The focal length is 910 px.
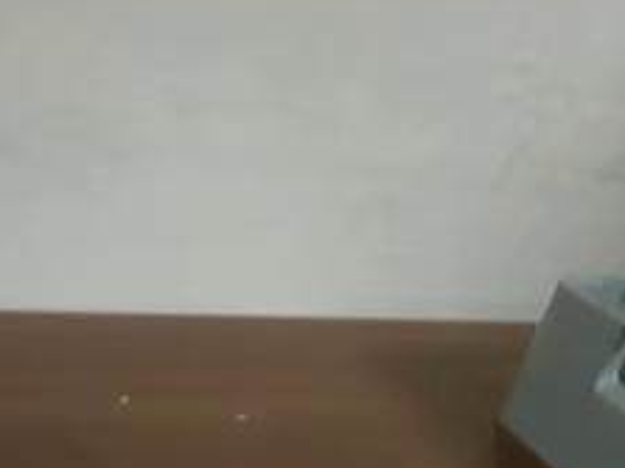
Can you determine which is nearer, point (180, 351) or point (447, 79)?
point (180, 351)

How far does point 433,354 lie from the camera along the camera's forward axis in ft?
2.360

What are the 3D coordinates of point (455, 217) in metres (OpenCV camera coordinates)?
(0.108, -0.011, 0.756)

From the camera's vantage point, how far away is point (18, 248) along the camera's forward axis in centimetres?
60.6

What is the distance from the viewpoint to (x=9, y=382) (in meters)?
0.528

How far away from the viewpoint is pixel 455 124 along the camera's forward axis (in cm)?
72.3

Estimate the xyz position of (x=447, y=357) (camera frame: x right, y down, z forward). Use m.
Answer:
(0.099, 0.095, 0.719)

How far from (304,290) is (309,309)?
19 mm

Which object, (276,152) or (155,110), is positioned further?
(276,152)

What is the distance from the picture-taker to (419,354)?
28.10 inches

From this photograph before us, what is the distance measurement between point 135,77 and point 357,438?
27.3 cm

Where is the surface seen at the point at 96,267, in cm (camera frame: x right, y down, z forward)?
(-15.4, 2.3, 63.7)

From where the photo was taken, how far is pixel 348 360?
673mm

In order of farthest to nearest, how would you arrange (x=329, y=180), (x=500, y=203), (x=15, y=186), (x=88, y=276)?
1. (x=500, y=203)
2. (x=329, y=180)
3. (x=88, y=276)
4. (x=15, y=186)

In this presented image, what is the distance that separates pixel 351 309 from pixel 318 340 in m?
0.063

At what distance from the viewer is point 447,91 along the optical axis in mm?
710

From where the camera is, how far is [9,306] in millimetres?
618

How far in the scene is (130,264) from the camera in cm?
64.8

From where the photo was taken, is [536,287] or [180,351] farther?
[536,287]

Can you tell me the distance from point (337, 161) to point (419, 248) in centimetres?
11.1

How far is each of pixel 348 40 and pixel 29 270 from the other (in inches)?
10.70

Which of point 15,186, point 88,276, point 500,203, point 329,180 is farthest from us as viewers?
point 500,203

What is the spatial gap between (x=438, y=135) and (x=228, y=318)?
0.679 ft
